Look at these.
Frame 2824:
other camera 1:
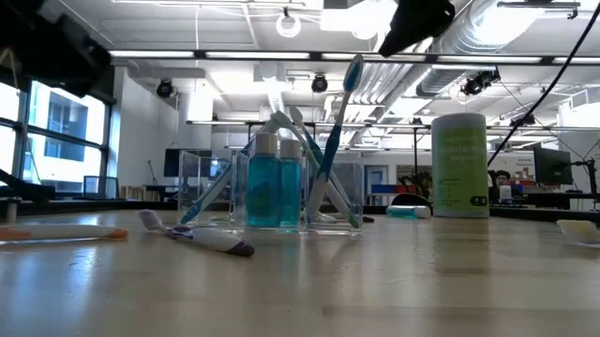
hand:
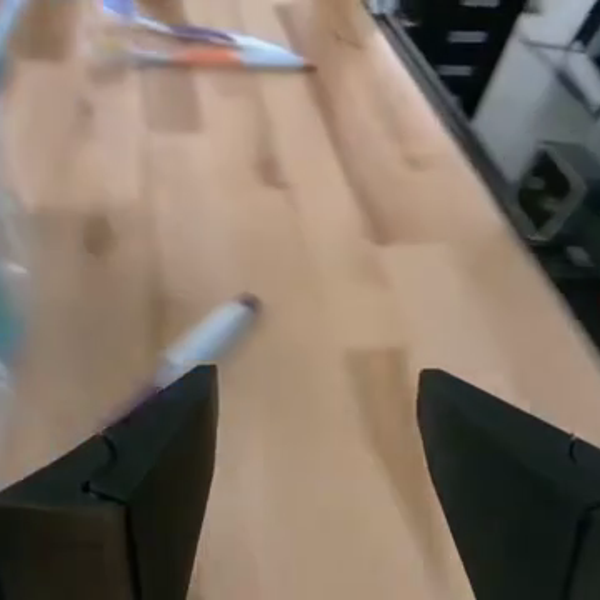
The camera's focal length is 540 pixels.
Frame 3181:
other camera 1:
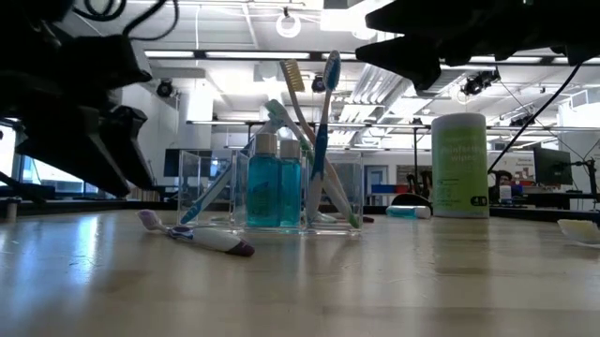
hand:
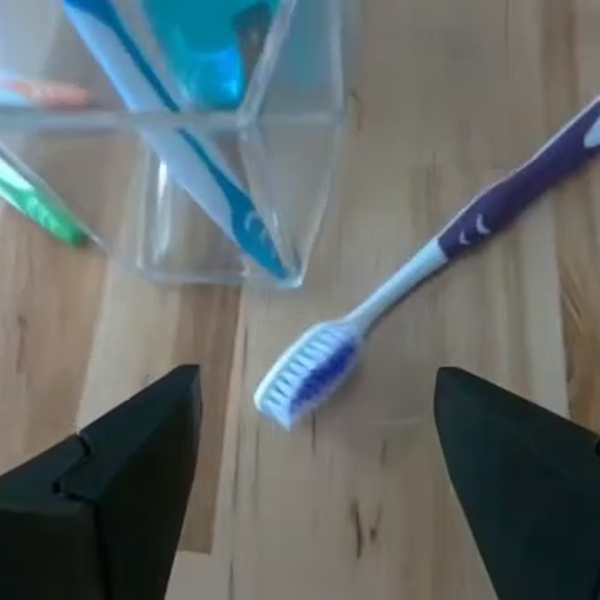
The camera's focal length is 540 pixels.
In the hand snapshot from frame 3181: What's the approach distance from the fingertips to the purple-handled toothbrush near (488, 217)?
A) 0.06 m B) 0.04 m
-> A
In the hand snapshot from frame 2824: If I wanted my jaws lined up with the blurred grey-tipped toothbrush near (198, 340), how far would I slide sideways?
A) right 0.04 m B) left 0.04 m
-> B
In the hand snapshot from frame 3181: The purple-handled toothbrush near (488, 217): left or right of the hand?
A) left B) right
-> B
